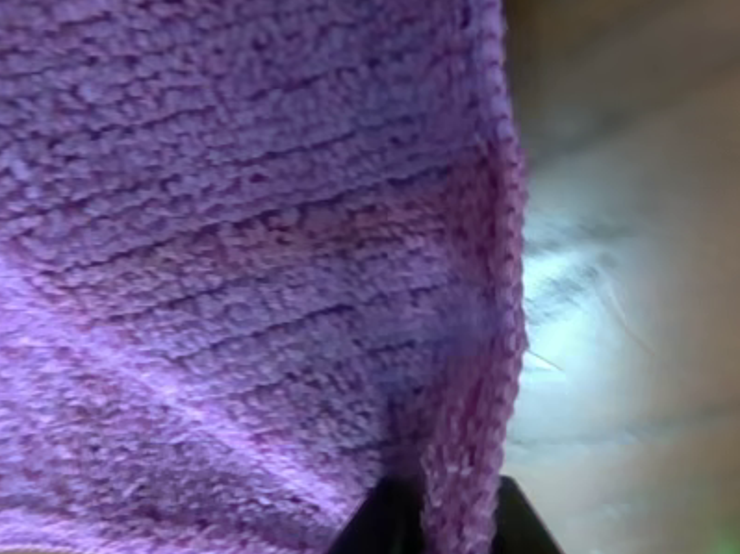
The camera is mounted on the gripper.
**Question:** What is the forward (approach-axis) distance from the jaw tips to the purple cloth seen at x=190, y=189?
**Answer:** approximately 0.9 centimetres

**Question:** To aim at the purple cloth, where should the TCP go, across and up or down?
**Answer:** left 3.4 centimetres and up 5.1 centimetres

